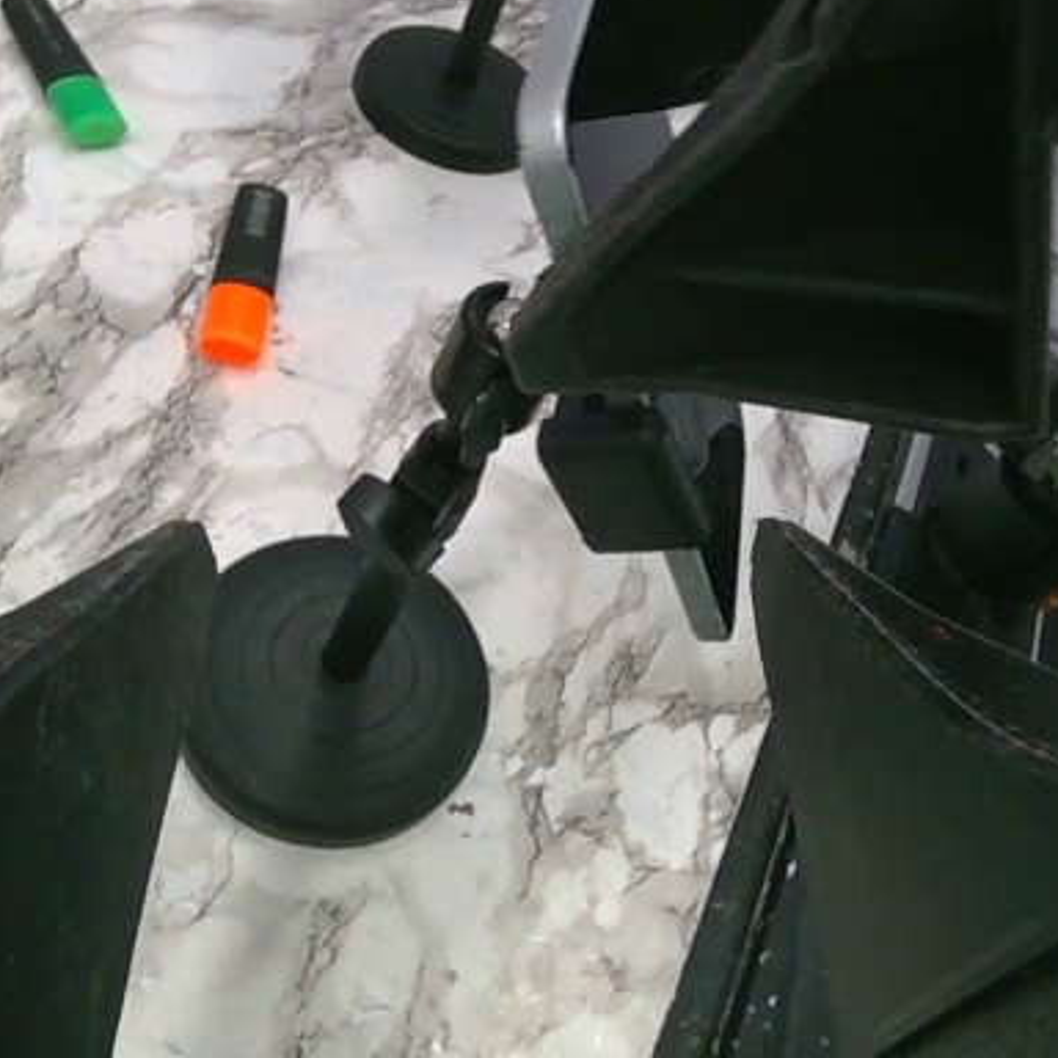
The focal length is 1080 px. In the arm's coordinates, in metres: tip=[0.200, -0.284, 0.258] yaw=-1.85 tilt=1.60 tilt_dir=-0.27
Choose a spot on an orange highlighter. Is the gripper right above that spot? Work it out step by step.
Orange highlighter: at (241, 287)
Where the gripper would land: (248, 986)
Gap right in the image ~ -0.050 m
Gap up in the image ~ 0.261 m
Image right, in the arm's axes = (cos(yaw), sin(yaw)) = (cos(-1.85), sin(-1.85)) = (-0.276, -0.961)
Image up, in the arm's axes = (-sin(yaw), cos(yaw)) = (0.961, -0.276)
Move = gap right * image right + gap up * image up = -0.050 * (-0.276, -0.961) + 0.261 * (0.961, -0.276) = (0.265, -0.024) m
New position = tip + move = (0.200, -0.284) + (0.265, -0.024) = (0.465, -0.308) m
Distance to move = sqrt(0.265**2 + (-0.024)**2) = 0.266 m
Lined up (within 0.02 m)? 0.266 >= 0.02, so no
